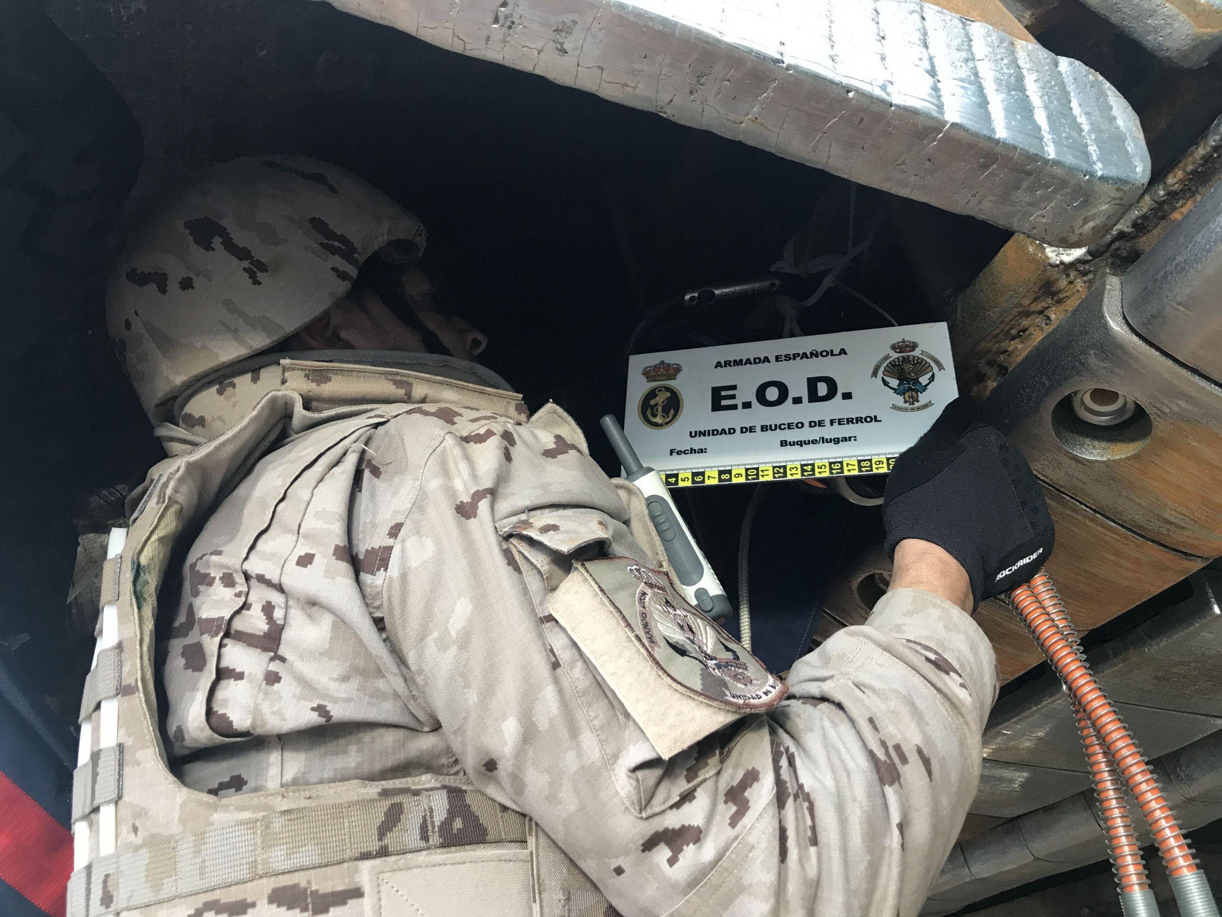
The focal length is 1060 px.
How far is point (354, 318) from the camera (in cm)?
82.3
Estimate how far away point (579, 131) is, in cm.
104.5
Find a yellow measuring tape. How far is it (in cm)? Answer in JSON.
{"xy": [782, 472], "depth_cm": 78.4}
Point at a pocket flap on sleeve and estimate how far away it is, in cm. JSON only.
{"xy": [661, 653], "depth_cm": 56.7}
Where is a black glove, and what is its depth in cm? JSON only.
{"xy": [970, 500], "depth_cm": 70.9}
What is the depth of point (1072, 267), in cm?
73.0
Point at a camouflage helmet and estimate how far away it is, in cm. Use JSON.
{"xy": [241, 265], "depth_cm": 77.5}
